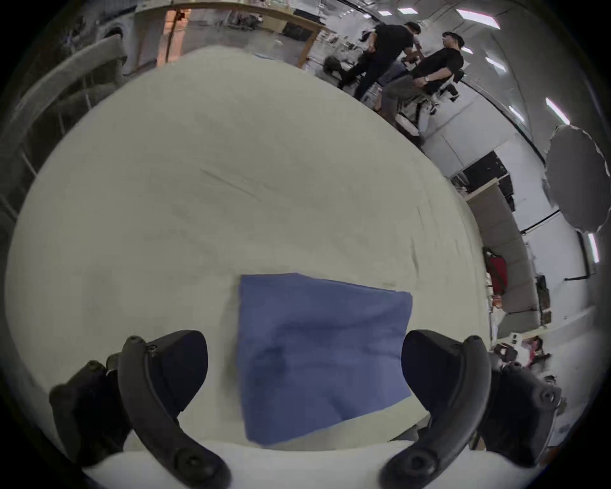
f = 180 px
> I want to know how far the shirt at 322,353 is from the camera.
It's 17.7cm away.
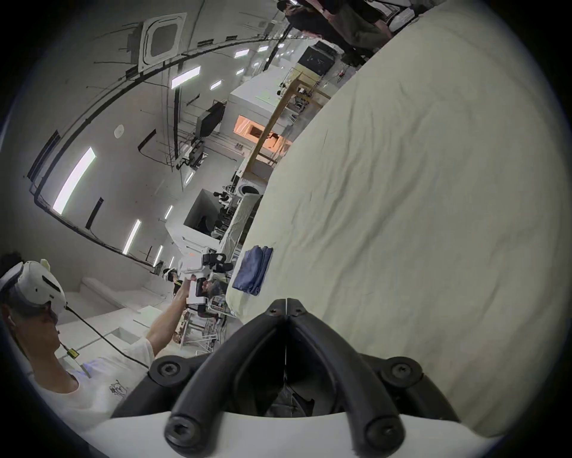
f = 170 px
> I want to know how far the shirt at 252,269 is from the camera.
It's 53.4cm away.
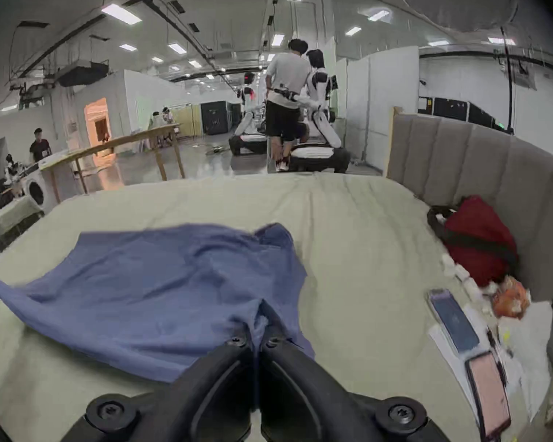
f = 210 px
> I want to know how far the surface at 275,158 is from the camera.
It's 253.3cm away.
